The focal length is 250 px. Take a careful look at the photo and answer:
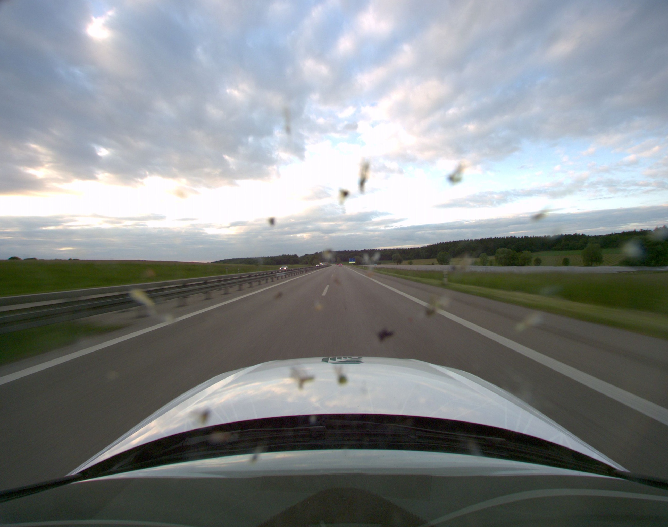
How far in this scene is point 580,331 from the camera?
5.36 meters

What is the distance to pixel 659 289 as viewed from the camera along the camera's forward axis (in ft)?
22.3

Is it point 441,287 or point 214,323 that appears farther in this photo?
point 441,287

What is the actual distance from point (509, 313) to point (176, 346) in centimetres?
857

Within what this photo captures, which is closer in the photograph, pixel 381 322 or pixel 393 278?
pixel 381 322

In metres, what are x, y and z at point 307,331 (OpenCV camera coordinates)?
(-0.74, 1.60, 5.84)

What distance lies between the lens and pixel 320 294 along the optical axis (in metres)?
12.7

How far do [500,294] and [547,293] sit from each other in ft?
5.26

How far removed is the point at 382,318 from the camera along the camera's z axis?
277 inches

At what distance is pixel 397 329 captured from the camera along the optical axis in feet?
19.0

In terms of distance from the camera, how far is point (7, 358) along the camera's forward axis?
4295mm

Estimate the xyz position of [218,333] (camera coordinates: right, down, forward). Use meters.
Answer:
(-2.74, 1.60, 5.69)

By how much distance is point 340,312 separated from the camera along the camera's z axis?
316 inches

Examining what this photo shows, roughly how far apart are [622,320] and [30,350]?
1254 centimetres

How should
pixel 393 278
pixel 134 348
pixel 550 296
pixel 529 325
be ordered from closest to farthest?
1. pixel 134 348
2. pixel 529 325
3. pixel 550 296
4. pixel 393 278

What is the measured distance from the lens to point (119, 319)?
8.05 meters

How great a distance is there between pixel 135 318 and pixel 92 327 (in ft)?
5.73

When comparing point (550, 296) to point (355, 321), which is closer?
point (355, 321)

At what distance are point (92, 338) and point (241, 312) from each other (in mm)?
3548

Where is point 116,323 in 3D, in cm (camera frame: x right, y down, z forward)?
(-664, 180, 747)

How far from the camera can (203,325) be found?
6561mm

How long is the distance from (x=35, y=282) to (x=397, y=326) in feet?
103

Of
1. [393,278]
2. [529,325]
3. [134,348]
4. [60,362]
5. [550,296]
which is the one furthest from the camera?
[393,278]
